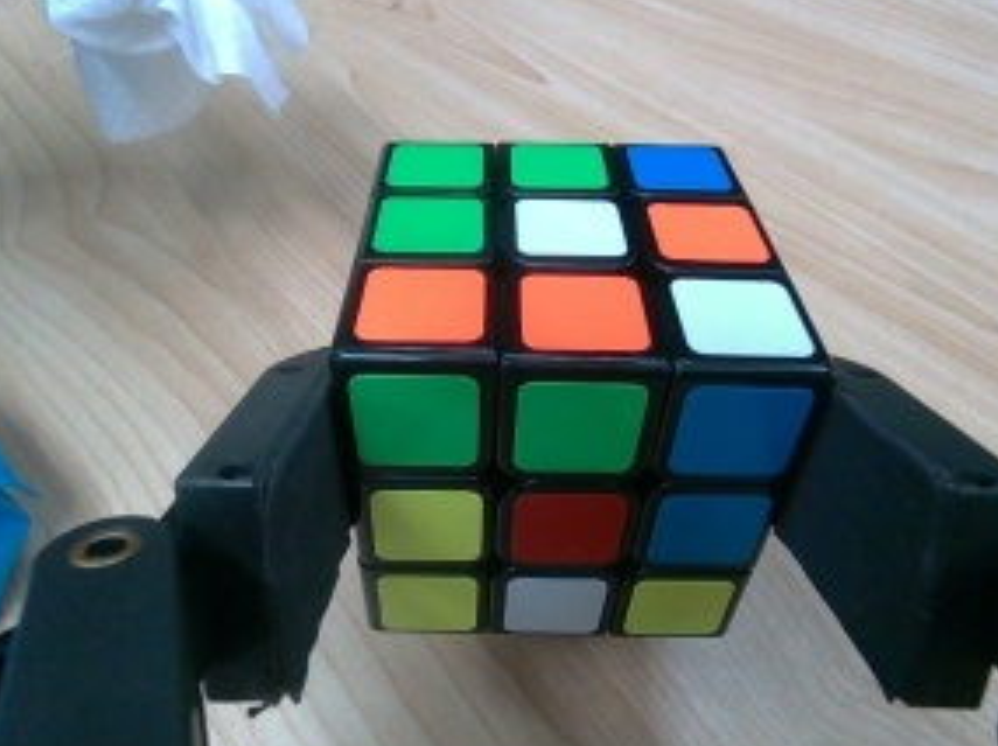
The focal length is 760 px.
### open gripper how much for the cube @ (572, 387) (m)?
Something like 0.050 m.

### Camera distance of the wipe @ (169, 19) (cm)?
Depth: 15.9 cm.

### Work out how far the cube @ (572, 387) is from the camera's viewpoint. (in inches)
Somewhere near 3.1 in.

